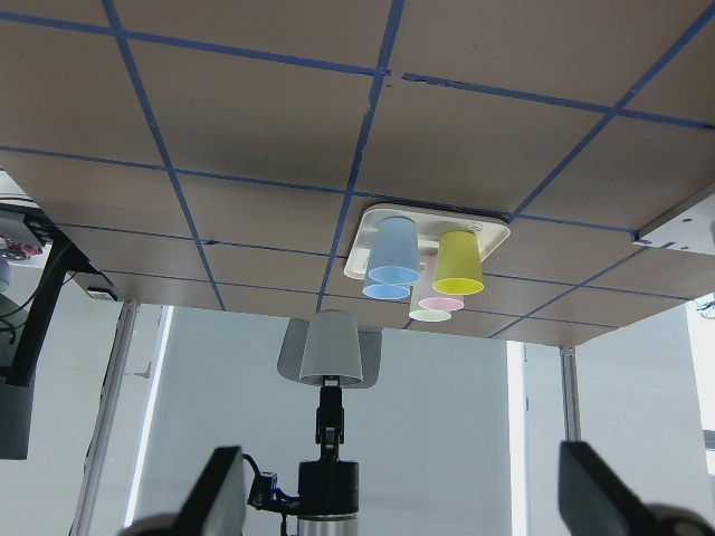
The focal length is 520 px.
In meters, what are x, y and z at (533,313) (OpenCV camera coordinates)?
(0.389, 0.097, 1.157)

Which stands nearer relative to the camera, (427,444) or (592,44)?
(592,44)

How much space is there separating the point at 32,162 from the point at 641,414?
2636 millimetres

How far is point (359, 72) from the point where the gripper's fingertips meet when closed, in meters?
0.406

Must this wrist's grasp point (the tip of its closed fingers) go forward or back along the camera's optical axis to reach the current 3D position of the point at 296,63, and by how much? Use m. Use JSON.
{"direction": "forward", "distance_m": 0.320}

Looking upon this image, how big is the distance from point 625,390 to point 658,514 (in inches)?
106.59

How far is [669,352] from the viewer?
255.9 centimetres

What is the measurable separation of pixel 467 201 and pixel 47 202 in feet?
2.056

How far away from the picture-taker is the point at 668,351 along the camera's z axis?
2.560 metres

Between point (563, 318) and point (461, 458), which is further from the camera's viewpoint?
point (461, 458)

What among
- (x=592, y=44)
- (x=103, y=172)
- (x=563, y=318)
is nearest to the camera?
(x=592, y=44)

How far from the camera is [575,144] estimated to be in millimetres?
568

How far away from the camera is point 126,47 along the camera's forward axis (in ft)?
1.549

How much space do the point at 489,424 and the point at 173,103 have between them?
7.055ft

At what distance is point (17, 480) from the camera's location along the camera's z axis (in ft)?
6.757

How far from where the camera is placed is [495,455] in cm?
231.1

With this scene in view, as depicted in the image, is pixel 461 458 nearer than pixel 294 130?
No

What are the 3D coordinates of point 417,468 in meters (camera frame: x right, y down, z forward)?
(0.253, 0.866, 2.257)

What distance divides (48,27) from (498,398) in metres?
2.281

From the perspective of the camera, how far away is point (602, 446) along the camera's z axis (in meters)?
2.385

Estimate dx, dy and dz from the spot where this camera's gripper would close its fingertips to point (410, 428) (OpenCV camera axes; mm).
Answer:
(216, 646, 2138)

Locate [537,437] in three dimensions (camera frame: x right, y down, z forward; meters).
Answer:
(0.807, 0.757, 2.338)

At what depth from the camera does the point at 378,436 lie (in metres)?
2.275

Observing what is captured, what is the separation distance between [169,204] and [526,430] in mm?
2053

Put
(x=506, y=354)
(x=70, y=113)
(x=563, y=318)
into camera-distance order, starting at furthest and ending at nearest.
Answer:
(x=506, y=354) → (x=563, y=318) → (x=70, y=113)

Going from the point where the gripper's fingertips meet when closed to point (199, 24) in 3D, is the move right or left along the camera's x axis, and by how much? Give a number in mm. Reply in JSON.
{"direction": "left", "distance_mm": 149}

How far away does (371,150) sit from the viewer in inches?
23.84
